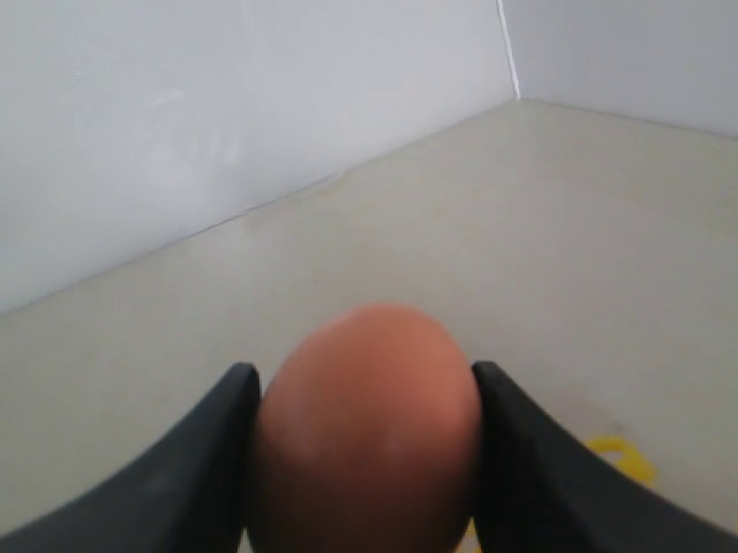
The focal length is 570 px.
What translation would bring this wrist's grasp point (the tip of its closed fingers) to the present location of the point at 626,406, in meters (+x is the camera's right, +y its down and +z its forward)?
(0.101, 0.028, 0.101)

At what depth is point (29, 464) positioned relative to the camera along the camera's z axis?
0.315 metres

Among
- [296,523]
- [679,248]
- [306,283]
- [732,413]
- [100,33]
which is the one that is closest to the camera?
[296,523]

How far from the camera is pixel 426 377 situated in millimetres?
98

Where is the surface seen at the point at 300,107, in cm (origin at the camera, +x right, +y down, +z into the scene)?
(-6.8, -14.7, 58.0)

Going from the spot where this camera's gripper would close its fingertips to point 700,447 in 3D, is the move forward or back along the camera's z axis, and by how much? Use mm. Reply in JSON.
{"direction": "forward", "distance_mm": 76}

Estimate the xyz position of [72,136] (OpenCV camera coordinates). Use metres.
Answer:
(-0.268, -0.104, 0.521)

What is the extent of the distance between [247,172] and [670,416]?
467 millimetres

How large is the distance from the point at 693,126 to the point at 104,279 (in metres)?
0.531

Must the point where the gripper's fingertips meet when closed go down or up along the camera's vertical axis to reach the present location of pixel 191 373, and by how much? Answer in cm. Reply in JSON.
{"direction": "down", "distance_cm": 4.2}

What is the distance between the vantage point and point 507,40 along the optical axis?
630mm

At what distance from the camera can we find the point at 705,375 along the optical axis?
0.221 meters

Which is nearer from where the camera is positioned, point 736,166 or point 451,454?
point 451,454

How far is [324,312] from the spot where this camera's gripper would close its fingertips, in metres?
0.237

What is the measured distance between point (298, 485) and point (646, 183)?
0.348 meters

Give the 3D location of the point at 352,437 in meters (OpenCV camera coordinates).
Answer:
(-0.002, 0.029, 0.089)

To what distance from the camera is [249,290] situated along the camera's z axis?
1.376 ft

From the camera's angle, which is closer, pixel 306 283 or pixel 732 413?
pixel 732 413

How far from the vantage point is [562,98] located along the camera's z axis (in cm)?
58.7

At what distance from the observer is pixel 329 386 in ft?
0.313

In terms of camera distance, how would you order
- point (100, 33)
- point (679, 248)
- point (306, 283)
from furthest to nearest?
point (100, 33) > point (306, 283) > point (679, 248)

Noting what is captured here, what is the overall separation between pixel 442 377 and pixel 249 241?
433 mm

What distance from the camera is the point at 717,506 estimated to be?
0.580 ft

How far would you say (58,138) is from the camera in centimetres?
51.8

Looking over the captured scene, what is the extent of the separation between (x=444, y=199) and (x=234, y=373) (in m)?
0.358

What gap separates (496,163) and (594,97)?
0.136 meters

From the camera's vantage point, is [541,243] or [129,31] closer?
[541,243]
